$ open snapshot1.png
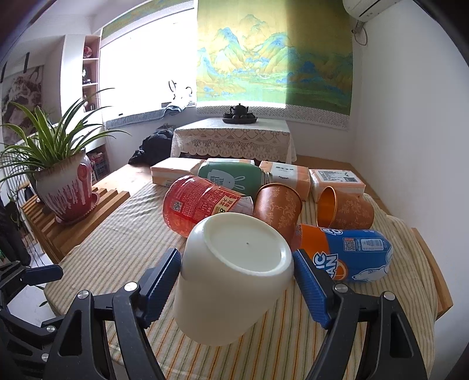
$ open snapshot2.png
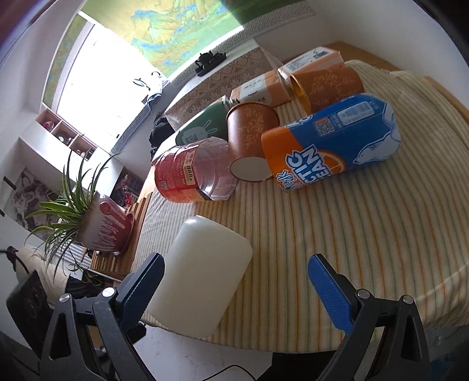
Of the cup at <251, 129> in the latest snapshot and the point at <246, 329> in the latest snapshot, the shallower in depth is the point at <246, 329> in the latest snapshot.
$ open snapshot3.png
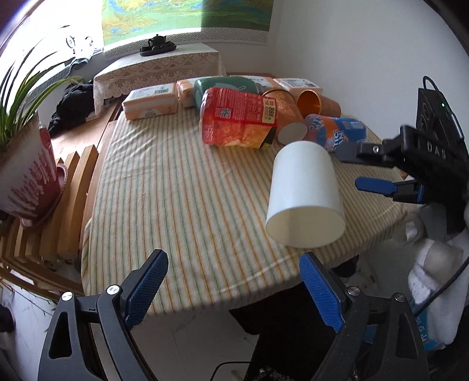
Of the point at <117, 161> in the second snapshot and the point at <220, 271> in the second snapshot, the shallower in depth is the point at <220, 271> in the second snapshot.
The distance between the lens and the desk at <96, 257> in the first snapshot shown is 207 mm.
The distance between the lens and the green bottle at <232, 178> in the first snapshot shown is 285 mm.
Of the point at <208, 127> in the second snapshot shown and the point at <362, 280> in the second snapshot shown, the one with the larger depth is the point at <208, 127> in the second snapshot shown.
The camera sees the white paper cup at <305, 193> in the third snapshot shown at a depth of 137 mm.
